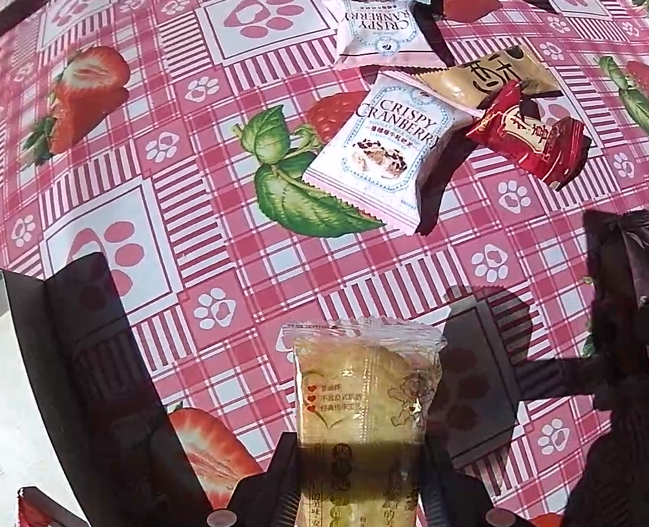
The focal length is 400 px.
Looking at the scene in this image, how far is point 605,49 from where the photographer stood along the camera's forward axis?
0.725 feet

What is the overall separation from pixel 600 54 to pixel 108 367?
37.9cm

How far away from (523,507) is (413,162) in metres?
0.175

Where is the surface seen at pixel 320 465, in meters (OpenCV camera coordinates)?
(-0.002, 0.057, 0.103)

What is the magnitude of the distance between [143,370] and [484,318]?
0.162 meters

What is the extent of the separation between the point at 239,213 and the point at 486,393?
14.2 centimetres

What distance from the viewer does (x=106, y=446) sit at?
6.21 inches

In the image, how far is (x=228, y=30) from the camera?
21.2 centimetres

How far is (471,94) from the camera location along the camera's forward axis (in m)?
0.182

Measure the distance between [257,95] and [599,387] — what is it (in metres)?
0.238

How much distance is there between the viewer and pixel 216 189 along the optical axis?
186 millimetres

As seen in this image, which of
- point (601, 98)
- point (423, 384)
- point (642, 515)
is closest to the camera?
point (423, 384)

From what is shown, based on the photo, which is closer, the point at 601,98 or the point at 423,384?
the point at 423,384

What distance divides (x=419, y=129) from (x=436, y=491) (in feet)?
0.483

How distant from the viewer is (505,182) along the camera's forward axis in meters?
0.188

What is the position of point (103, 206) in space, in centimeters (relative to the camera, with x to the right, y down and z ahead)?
(-11.5, -3.5, 18.5)

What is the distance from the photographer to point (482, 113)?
179 mm

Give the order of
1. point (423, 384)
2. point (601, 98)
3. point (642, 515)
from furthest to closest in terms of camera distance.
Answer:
1. point (601, 98)
2. point (642, 515)
3. point (423, 384)

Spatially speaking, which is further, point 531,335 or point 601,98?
point 601,98

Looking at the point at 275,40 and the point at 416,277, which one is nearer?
the point at 416,277

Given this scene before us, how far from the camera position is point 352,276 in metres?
0.177

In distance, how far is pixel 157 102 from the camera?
0.656ft

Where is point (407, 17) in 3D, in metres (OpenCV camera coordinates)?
(0.041, -0.140, 0.187)
